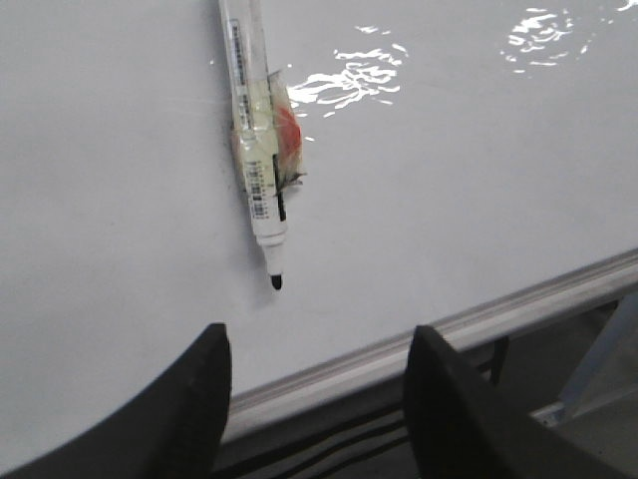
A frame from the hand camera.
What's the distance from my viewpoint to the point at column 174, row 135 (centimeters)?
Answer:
about 20.8 centimeters
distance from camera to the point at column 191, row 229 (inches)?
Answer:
about 8.5 inches
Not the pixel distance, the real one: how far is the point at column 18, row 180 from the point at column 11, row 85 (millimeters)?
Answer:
about 37 millimeters
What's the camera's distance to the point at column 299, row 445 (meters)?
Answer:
about 0.367 meters
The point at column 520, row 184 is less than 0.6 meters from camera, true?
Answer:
yes
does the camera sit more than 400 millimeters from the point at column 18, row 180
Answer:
no
